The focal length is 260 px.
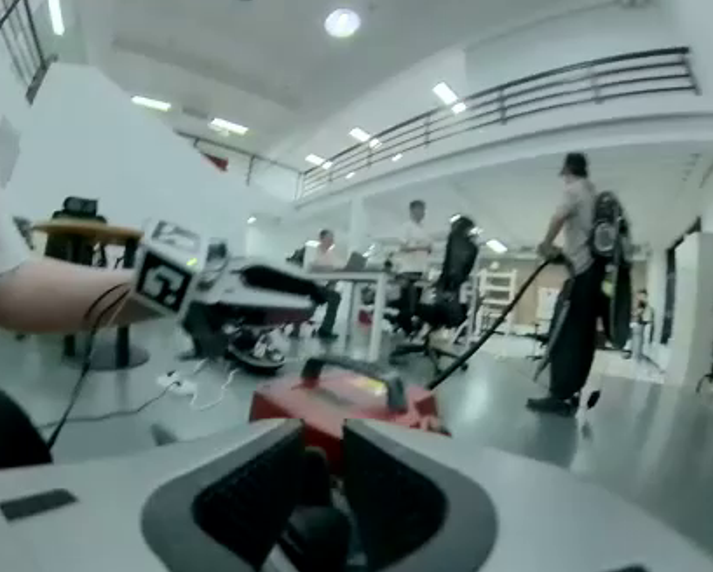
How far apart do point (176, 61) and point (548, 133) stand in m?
8.201

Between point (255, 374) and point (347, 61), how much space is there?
22.452 feet

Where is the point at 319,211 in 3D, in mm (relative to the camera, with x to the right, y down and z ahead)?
(-852, -1780, 6100)

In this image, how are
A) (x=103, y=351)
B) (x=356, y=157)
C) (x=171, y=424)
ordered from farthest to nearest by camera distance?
(x=356, y=157) → (x=103, y=351) → (x=171, y=424)

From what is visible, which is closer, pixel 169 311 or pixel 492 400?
pixel 169 311

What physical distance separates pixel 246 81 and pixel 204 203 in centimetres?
475.4

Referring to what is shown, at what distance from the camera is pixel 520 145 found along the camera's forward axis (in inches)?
113.97

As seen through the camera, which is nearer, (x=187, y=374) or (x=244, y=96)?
(x=187, y=374)

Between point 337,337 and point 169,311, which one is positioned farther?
point 337,337

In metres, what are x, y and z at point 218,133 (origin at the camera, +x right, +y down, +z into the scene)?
(-4.885, -5.648, 7.983)

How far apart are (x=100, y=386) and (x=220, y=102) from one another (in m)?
8.936

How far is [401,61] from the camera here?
4435 mm

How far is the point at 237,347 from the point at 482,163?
3.675 meters

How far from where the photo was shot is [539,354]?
13.289 feet

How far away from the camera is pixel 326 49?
4783 mm

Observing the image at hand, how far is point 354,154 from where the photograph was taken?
18.970 feet

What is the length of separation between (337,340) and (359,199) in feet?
10.228

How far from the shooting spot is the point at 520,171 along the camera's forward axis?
3223mm

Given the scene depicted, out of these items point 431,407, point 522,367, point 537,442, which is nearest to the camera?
point 431,407

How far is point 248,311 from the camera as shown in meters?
0.255

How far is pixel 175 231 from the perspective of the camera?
0.236 metres

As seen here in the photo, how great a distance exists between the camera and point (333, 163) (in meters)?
6.737

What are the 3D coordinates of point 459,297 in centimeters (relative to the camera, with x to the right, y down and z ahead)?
(81.4, 8.8, 204.1)
